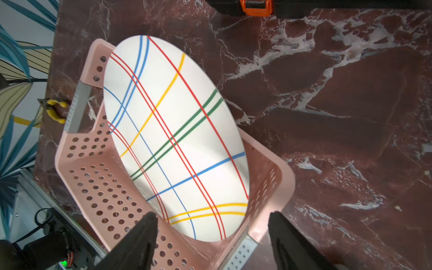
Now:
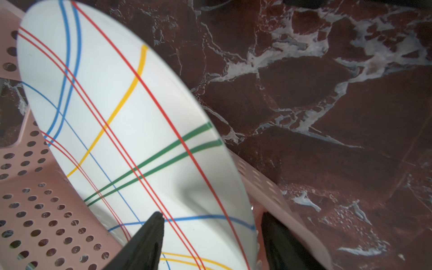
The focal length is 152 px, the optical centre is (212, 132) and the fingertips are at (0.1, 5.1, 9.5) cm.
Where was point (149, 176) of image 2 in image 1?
[180, 142]
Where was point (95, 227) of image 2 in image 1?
[137, 197]
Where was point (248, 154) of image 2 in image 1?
[259, 132]
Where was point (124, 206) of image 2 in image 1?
[160, 174]
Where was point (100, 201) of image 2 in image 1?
[142, 176]
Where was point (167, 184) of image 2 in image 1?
[193, 144]
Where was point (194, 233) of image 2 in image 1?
[210, 182]
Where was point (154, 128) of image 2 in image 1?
[185, 104]
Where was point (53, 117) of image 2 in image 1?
[117, 110]
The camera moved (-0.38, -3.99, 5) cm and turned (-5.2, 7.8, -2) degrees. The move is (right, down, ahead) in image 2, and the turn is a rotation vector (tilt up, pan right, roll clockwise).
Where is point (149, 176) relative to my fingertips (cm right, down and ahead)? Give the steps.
Match in image 1: (180, 142)
Lens distortion: small
Corrected for the turn = (180, 142) rotated by (5.2, -7.8, 2) degrees = (158, 127)
Disparity in y = 127 − 176 = -49 px
Pixels from centre = 127 − 132 = -5 px
Depth = (focal length × move down − pixels from centre × move ahead) ÷ disparity = (152 × (-3.99) − (-5) × 5) ÷ (-49) = (-606.48 − (-25)) ÷ (-49) = -581.48 ÷ (-49) = 11.9 cm
Right of the camera ≈ -4.9 cm
Down from the camera ≈ 3.2 cm
Offset = (right, down, depth) − fingertips = (-4.9, 3.2, 11.9) − (0.1, 5.1, 9.5) = (-5.0, -1.9, 2.4) cm
Between the fingers? no
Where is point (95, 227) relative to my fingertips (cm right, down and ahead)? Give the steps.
Match in image 1: (137, 197)
Lens distortion: small
Corrected for the turn = (137, 197) rotated by (5.2, -7.8, 2) degrees = (110, 183)
Disparity in y = 183 − 227 = -44 px
Pixels from centre = 183 − 132 = 51 px
Depth = (focal length × move down − pixels from centre × move ahead) ÷ disparity = (152 × (-3.99) − 51 × 5) ÷ (-44) = (-606.48 − 255) ÷ (-44) = -861.48 ÷ (-44) = 19.6 cm
Right of the camera ≈ -15.2 cm
Down from the camera ≈ 11.4 cm
Offset = (right, down, depth) − fingertips = (-15.2, 11.4, 19.6) − (0.1, 5.1, 9.5) = (-15.3, 6.3, 10.1) cm
Between the fingers? no
